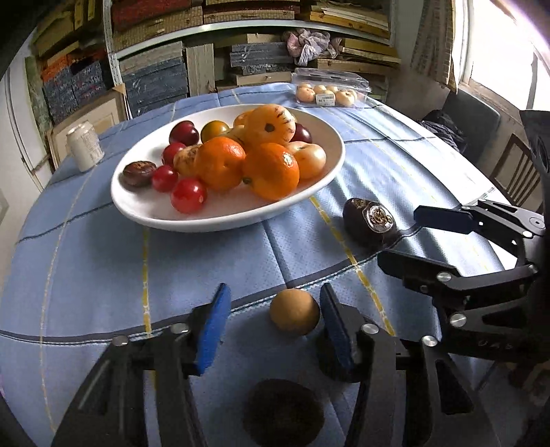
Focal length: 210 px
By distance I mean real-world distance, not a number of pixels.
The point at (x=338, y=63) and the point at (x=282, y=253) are 138.4 cm apart.
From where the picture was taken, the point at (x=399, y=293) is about 13.3 cm away.
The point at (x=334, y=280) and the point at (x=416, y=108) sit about 169.4 cm from each other.
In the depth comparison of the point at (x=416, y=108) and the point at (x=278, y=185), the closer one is the point at (x=278, y=185).
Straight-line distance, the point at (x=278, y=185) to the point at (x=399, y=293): 12.0 cm.
